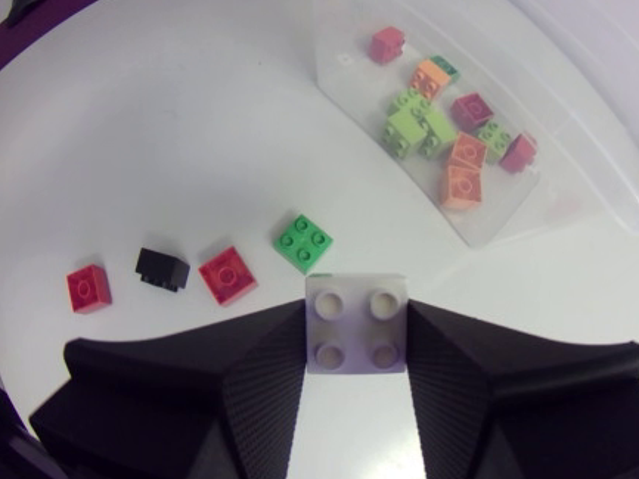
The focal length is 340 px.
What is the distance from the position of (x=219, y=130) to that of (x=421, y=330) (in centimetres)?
27.0

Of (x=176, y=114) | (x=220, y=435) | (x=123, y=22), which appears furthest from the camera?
(x=123, y=22)

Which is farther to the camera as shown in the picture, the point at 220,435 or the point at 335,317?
the point at 335,317

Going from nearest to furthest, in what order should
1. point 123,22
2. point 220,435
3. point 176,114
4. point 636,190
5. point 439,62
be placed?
point 220,435 < point 636,190 < point 439,62 < point 176,114 < point 123,22

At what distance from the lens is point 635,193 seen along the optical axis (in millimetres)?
93

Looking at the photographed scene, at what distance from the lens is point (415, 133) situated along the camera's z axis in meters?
0.231

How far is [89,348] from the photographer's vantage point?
0.046m

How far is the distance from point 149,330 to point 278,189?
15.8 centimetres

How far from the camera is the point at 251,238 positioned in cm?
26.3

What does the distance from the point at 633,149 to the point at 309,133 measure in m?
0.527

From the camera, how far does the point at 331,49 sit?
23.9 cm

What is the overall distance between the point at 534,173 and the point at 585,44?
1.479ft

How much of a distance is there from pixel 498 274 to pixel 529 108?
0.187m

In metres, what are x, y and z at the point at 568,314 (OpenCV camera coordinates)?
(0.242, 0.080, 0.259)

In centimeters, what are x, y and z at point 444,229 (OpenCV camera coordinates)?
(10.8, -0.8, 27.6)

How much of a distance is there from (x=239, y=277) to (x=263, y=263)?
27 mm

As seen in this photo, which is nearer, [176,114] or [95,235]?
[95,235]

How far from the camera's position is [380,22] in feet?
0.558

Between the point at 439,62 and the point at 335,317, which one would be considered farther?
the point at 439,62

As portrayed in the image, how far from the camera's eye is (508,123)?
5.61 inches

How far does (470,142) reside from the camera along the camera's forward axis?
0.182m

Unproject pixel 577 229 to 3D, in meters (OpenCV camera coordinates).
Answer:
(0.278, -0.007, 0.286)

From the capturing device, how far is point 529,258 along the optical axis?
27.2 cm
